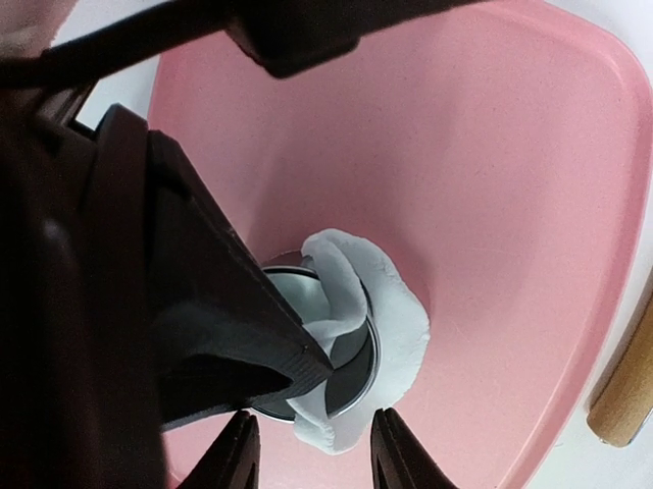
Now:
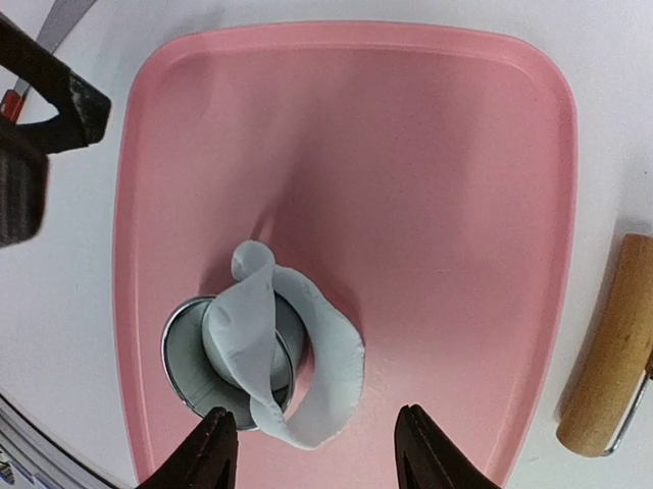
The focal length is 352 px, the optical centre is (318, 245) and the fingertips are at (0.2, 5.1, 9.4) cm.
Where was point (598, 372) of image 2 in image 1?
[637, 368]
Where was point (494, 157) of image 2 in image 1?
[578, 148]
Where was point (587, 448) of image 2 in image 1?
[615, 437]
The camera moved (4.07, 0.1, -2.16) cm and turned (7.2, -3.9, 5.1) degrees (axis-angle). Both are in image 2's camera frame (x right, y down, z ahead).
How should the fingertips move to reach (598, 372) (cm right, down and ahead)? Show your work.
In image 1: (637, 368)
Lens distortion: too large to triangulate
Depth by eye ~ 11.8 cm
Right of the camera ~ 12.7 cm
Down from the camera ~ 5.8 cm
From the fingertips = (right, down, depth) - fingertips = (12.7, 5.8, 11.8) - (0.2, 5.1, 9.4) = (12.5, 0.7, 2.4) cm
If I closed now, would that point be between the fingertips? no
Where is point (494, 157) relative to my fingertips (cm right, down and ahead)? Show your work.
In image 1: (578, 148)
Lens distortion: too large to triangulate
Depth by eye ~ 13.8 cm
Right of the camera ~ 7.7 cm
Down from the camera ~ -3.9 cm
From the fingertips = (right, down, depth) - fingertips = (7.7, -3.9, 13.8) - (0.2, 5.1, 9.4) = (7.5, -9.0, 4.4) cm
If I closed now, would that point be between the fingertips? no
